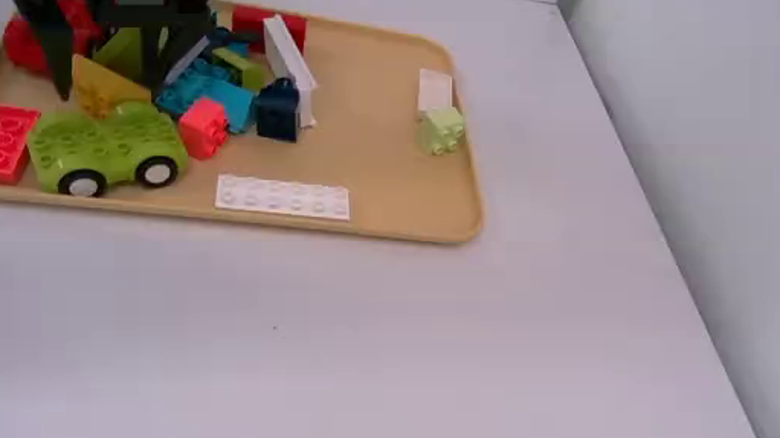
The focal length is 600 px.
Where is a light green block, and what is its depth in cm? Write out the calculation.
Location: (443, 125)
Endpoints: (419, 131), (463, 131)
Apparent size = 463 - 419 = 44 px
True size ≈ 3.8 cm
Distance from the camera = focal length × true size / apparent size = 600 × 3.8 / 44 = 51.8 cm
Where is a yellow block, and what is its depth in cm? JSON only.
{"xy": [99, 87], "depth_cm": 43.0}
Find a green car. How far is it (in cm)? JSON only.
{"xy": [83, 153], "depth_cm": 39.6}
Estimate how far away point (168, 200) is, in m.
0.422
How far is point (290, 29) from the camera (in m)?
0.528
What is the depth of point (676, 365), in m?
0.459
